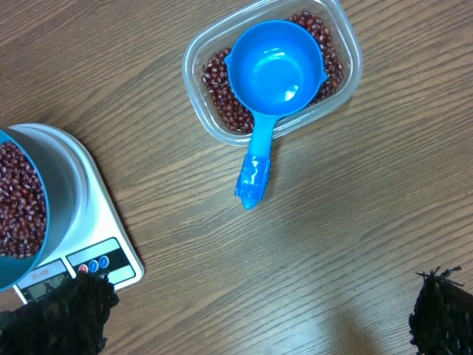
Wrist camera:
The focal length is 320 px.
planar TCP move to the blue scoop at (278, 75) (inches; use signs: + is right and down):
(+0.4, -1.1)
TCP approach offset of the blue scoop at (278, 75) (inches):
10.6
